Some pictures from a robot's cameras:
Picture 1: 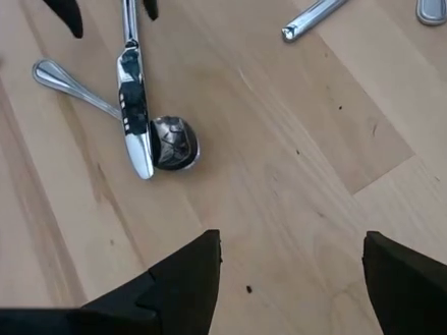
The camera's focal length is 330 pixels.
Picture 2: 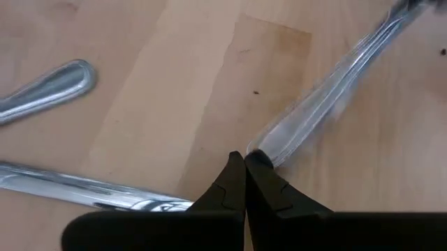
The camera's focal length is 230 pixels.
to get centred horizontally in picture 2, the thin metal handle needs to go right.
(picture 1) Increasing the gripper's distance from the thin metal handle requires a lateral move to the right.
